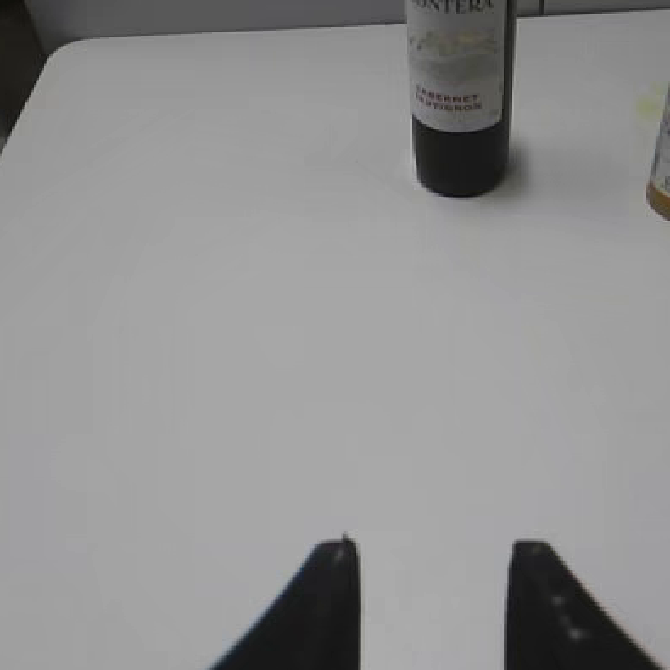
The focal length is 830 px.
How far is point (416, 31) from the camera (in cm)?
44.3
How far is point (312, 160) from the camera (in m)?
0.565
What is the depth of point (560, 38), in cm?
63.8
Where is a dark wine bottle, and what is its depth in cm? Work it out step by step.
Position in the image: (458, 38)
Endpoints: (411, 98), (511, 98)
Span in the image = 511 − 411 = 100 px
Actual span ≈ 5.7 cm
Distance = focal length × actual span / span in the image = 830 × 5.7 / 100 = 47.3 cm
